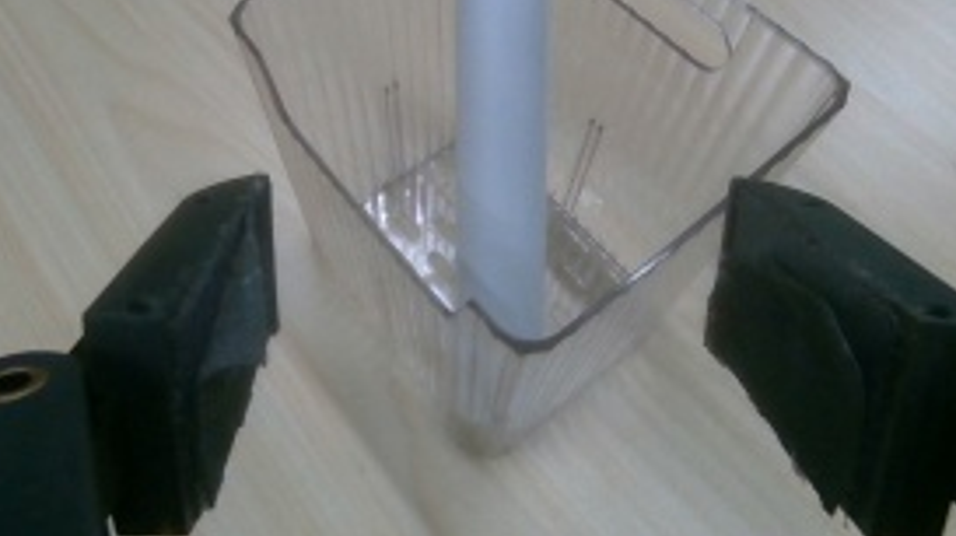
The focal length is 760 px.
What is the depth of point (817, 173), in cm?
28.4
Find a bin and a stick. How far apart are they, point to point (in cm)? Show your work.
Bin: at (667, 106), depth ≈ 20.5 cm
Stick: at (502, 71), depth ≈ 19.2 cm
Difference in the image plane ≈ 4.6 cm
Depth difference = 20.5 − 19.2 = 1.3 cm
Straight-line distance = √(difference in the image plane² + depth difference²) = √(4.6² + 1.3²) = 4.8 cm
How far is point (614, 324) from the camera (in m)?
0.165
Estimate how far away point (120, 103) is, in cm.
29.8
